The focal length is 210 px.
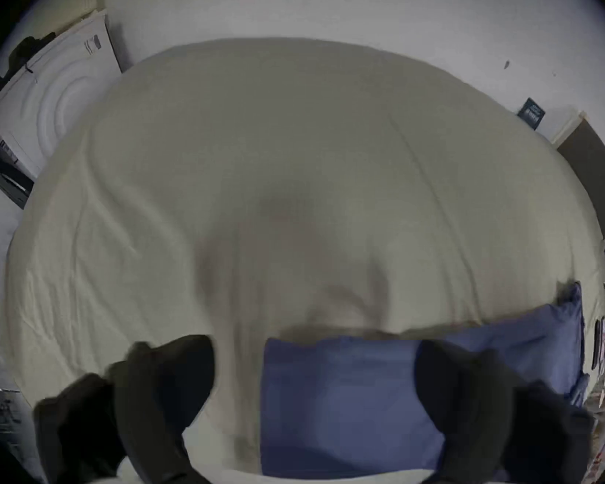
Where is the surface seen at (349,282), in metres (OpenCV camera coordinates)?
(0.035, 0.030, 0.151)

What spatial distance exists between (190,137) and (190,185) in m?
0.08

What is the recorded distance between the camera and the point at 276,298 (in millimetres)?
144

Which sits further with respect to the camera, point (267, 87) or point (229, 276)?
point (267, 87)

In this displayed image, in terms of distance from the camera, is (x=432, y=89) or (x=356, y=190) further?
(x=432, y=89)

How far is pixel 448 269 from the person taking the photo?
0.16 m

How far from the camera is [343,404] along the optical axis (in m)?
0.12

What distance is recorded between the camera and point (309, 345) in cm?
13.2

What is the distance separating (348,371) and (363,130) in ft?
0.82

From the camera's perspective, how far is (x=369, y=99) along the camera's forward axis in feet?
0.87

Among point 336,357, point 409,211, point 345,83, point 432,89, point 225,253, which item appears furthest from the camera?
point 432,89

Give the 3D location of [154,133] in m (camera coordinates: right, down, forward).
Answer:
(-0.206, -0.149, 0.216)

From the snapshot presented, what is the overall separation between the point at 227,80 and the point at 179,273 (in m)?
0.33

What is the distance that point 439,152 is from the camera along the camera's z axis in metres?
0.22

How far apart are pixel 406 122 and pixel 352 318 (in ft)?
0.91

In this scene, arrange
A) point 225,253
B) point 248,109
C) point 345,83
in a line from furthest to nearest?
point 345,83
point 248,109
point 225,253

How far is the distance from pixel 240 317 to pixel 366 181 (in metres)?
0.16

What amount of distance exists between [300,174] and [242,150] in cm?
7.0

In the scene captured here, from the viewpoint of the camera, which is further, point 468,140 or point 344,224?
point 468,140

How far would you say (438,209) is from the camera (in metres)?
0.18

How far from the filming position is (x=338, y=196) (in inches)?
7.12

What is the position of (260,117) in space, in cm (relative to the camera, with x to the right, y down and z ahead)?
(-5.4, -15.3, 22.6)

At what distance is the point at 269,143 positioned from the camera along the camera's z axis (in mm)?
205
